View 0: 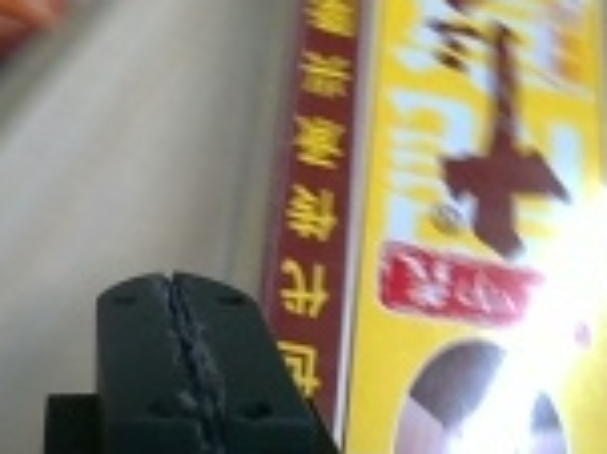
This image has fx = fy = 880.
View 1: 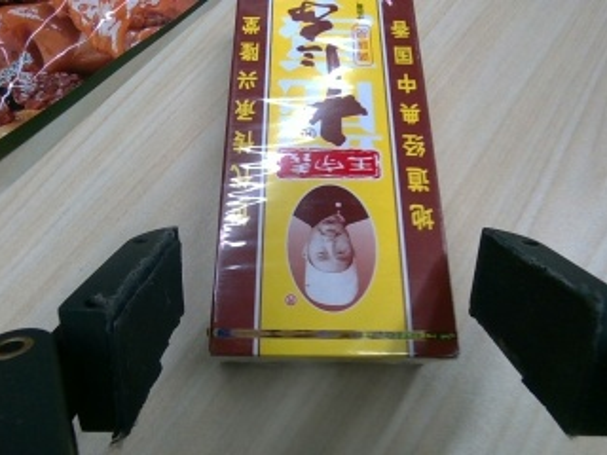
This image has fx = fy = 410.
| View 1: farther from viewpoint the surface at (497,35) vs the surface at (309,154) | surface at (497,35) |
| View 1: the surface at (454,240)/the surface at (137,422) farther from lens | surface at (454,240) |
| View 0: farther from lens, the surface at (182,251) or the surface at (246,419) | surface at (182,251) |
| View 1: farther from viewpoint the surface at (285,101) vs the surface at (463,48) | surface at (463,48) |
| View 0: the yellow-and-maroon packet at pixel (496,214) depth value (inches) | 5.5 |
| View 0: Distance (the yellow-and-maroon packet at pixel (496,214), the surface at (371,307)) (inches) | 1.0 |
